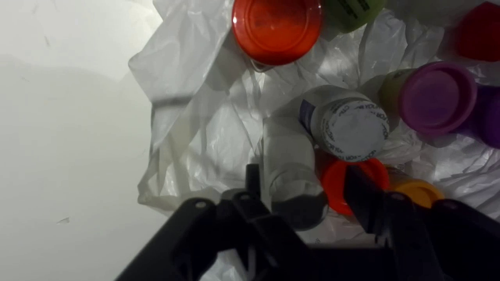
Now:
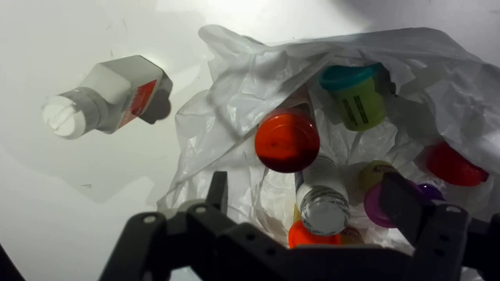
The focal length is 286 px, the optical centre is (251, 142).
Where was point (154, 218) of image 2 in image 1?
on the gripper
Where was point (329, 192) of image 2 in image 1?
[353, 99]
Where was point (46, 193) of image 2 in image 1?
[19, 247]
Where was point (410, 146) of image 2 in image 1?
[427, 36]
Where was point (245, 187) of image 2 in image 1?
[247, 147]
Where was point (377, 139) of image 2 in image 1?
[386, 43]
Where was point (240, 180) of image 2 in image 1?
[239, 139]
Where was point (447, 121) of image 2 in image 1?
out of view
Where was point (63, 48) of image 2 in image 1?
out of view
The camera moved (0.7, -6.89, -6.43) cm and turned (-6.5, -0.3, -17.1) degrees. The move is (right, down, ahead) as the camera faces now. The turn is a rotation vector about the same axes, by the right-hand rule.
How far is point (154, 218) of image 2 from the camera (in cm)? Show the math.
In image 1: it moves with the camera, so can't triangulate
Depth ≈ 10.6 cm
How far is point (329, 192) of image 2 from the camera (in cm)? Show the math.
In image 1: (353, 99)
Lens distortion: small
Without the rotation = (353, 99) rotated by (6.5, 0.3, 17.1) degrees = (370, 99)
Parallax in y = 99 − 192 = -93 px
Pixels from centre = 99 − 142 = -43 px
Depth = (focal length × move down − pixels from centre × move ahead) ÷ parallax = (286 × (-6.89) − (-43) × (-6.43)) ÷ (-93) = (-1970.54 − 276.49) ÷ (-93) = -2247.03 ÷ (-93) = 24.2 cm
